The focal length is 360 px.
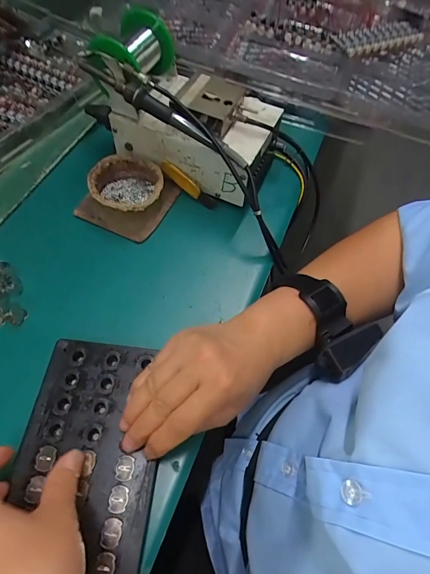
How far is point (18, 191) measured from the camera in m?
0.430

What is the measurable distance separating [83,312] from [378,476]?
0.935ft

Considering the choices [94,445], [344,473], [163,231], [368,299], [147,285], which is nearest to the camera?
[344,473]

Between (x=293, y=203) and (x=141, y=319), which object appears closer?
(x=141, y=319)

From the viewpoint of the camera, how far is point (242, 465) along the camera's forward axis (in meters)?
0.354

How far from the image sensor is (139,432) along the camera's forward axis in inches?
10.93

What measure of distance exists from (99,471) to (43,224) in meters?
0.277

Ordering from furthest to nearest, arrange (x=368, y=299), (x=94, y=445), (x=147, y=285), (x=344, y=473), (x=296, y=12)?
(x=296, y=12), (x=147, y=285), (x=368, y=299), (x=94, y=445), (x=344, y=473)

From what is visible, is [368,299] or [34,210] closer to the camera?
[368,299]

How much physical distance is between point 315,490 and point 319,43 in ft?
1.922

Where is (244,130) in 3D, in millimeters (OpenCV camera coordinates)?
(34, -181, 414)

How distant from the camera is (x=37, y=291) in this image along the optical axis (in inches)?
14.57

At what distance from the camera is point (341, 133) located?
51.2cm

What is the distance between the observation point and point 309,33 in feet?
1.838

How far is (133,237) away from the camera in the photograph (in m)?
0.410

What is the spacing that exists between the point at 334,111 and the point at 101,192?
315 millimetres

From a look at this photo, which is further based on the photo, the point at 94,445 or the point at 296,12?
the point at 296,12

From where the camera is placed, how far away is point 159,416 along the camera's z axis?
27.0 centimetres

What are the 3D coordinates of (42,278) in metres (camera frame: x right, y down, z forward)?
(-0.182, -0.009, 0.378)

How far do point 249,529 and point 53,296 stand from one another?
275 millimetres

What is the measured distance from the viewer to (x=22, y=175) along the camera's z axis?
44.5 centimetres

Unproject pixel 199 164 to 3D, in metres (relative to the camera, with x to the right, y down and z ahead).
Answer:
(-0.018, -0.141, 0.412)

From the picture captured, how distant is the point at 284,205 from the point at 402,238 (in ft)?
0.481
